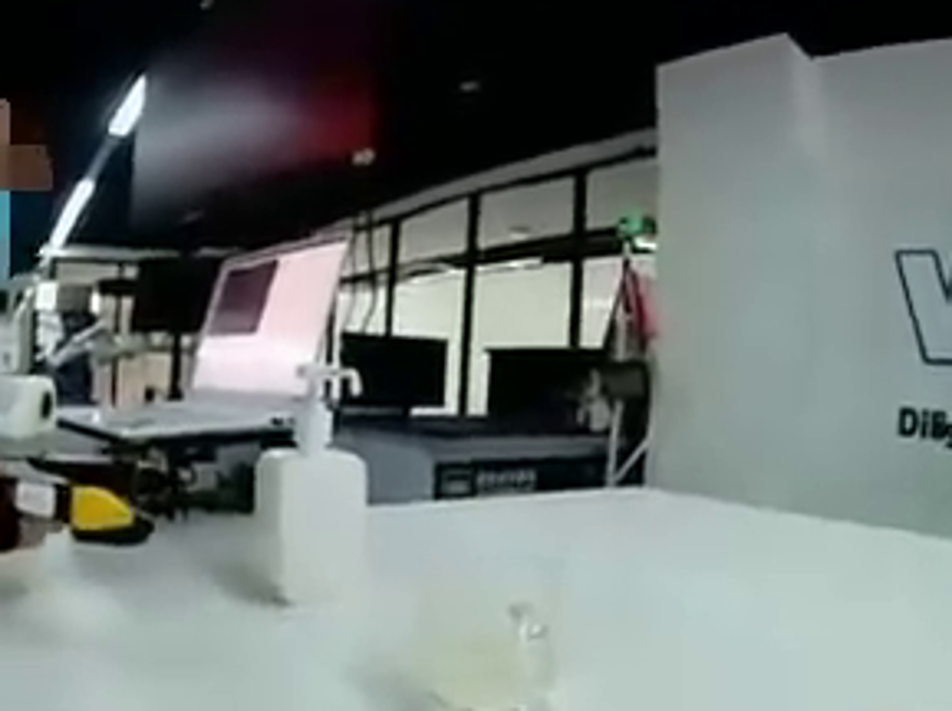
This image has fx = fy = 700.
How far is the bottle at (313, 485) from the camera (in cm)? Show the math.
True size ~ 8.7 cm
Opposite edges: (258, 485), (364, 485)
Apparent size = 364 - 258 = 106 px
Distance = focal length * true size / apparent size = 700 * 8.7 / 106 = 57.5 cm
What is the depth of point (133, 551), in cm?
63.2
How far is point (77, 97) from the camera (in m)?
3.33
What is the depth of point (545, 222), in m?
4.05
